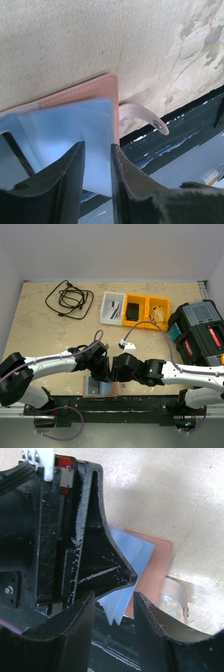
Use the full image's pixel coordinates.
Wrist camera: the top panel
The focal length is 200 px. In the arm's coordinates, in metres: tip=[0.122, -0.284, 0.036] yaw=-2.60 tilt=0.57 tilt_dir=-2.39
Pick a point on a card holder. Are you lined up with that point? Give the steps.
Card holder: pixel (94, 93)
Spot straight below the gripper: (94, 143)
Error right in the picture: about 0.012 m
Error up in the picture: about 0.026 m
Picture right, in the arm's axes = (cos(yaw), sin(yaw)) = (cos(-2.60), sin(-2.60)) = (-0.857, -0.516)
Picture up, in the arm's axes = (-sin(yaw), cos(yaw)) = (0.516, -0.857)
Move = error right * picture right + error up * picture up = 0.012 * (-0.857, -0.516) + 0.026 * (0.516, -0.857) = (0.003, -0.028) m
New position = tip + move = (0.122, -0.284) + (0.003, -0.028) = (0.125, -0.312) m
Distance to move = sqrt(0.003^2 + (-0.028)^2) = 0.028 m
Lined up (within 0.02 m)? 0.028 >= 0.02, so no
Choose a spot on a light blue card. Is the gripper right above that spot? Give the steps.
Light blue card: pixel (61, 126)
Spot straight below the gripper: (94, 143)
Error right in the picture: about -0.019 m
Error up in the picture: about 0.016 m
Picture right, in the arm's axes = (cos(yaw), sin(yaw)) = (cos(-2.60), sin(-2.60)) = (-0.857, -0.516)
Picture up, in the arm's axes = (-sin(yaw), cos(yaw)) = (0.516, -0.857)
Move = error right * picture right + error up * picture up = -0.019 * (-0.857, -0.516) + 0.016 * (0.516, -0.857) = (0.025, -0.004) m
New position = tip + move = (0.122, -0.284) + (0.025, -0.004) = (0.147, -0.288) m
Distance to move = sqrt(0.025^2 + (-0.004)^2) = 0.025 m
Lined up (within 0.02 m)? 0.025 >= 0.02, so no
